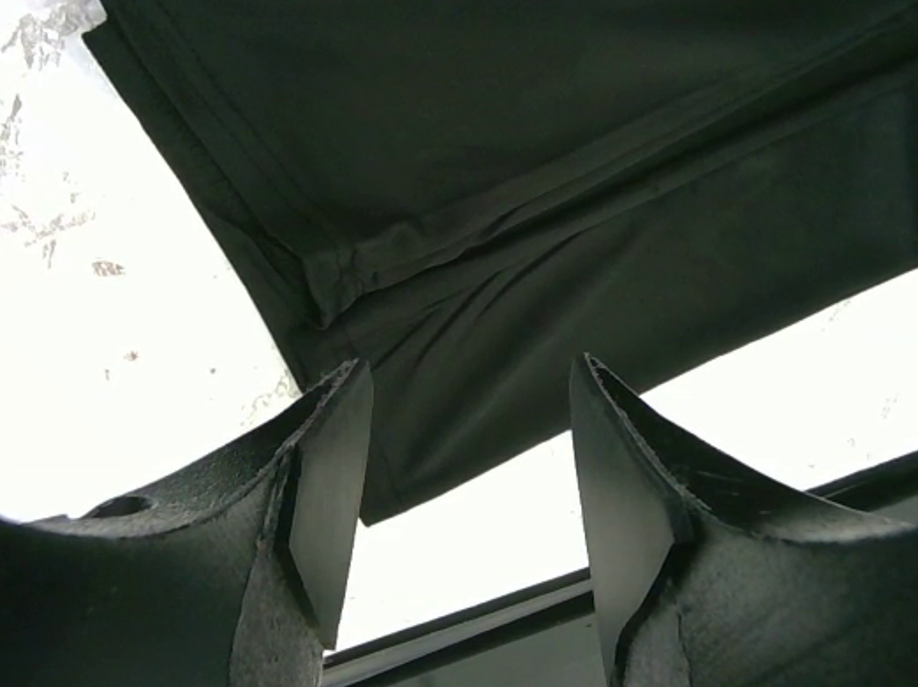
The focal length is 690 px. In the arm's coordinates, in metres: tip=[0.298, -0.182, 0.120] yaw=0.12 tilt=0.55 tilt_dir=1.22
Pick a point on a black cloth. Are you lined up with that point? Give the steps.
Black cloth: pixel (497, 118)
Going straight down, the gripper lands at: (390, 231)
Error right in the picture ~ 0.039 m
Error up in the picture ~ 0.037 m
Picture right, in the arm's axes = (cos(yaw), sin(yaw)) = (cos(0.12), sin(0.12)) = (0.993, 0.120)
Picture up, in the arm's axes = (-sin(yaw), cos(yaw)) = (-0.120, 0.993)
Move = error right * picture right + error up * picture up = 0.039 * (0.993, 0.120) + 0.037 * (-0.120, 0.993) = (0.034, 0.041) m
Target = tip + move = (0.298, -0.182) + (0.034, 0.041) = (0.332, -0.141) m
Length of the move = sqrt(0.034**2 + 0.041**2) = 0.053 m
Lined up (within 0.02 m)? 0.053 >= 0.02, so no
